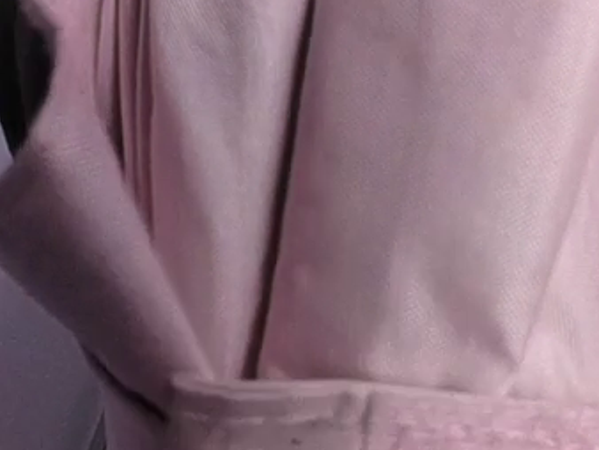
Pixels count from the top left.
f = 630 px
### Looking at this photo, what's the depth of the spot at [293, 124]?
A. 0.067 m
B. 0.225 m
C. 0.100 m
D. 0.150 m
A

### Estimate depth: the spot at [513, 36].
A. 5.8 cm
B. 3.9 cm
A

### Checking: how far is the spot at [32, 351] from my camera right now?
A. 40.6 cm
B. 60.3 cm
B

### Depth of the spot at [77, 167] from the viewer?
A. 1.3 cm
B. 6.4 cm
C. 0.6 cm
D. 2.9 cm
B

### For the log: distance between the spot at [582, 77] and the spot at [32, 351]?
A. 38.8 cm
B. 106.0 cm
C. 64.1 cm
C

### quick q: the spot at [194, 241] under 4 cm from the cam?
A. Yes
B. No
B

